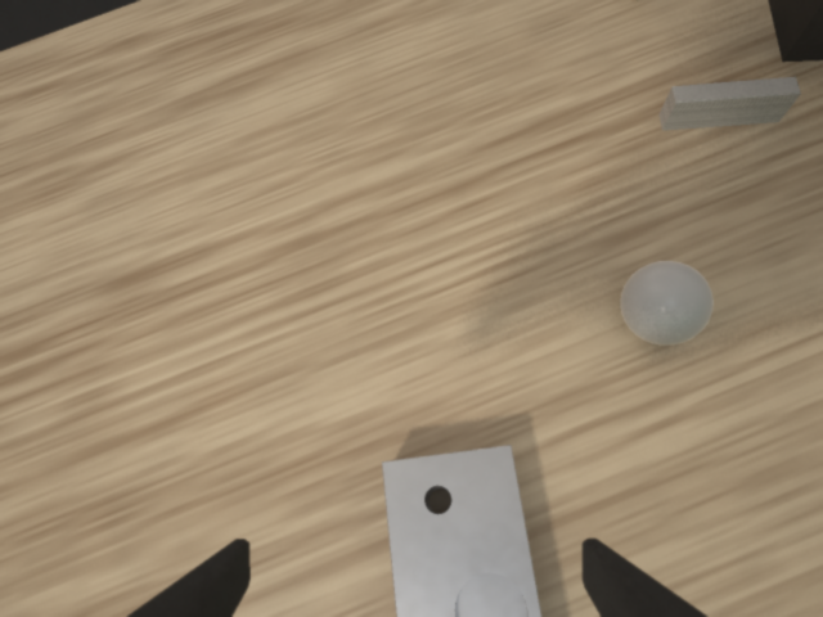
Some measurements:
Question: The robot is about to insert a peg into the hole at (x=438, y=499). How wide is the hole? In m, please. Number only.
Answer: 0.012

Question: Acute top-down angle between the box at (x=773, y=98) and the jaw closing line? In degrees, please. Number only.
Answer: 1

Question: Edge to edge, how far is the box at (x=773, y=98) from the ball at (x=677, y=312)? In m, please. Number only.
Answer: 0.094

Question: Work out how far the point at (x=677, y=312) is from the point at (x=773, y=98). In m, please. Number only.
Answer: 0.145

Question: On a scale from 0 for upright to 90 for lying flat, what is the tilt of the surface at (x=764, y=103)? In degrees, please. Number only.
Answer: 0

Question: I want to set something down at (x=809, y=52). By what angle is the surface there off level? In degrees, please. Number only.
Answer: 90

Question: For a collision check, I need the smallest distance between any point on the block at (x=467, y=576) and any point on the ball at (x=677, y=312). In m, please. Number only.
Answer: 0.081

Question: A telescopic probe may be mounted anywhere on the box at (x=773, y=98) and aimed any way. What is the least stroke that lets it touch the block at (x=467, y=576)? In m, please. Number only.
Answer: 0.202

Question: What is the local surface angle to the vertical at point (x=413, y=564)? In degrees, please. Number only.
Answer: 90

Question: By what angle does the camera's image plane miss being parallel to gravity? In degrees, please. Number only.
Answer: 69

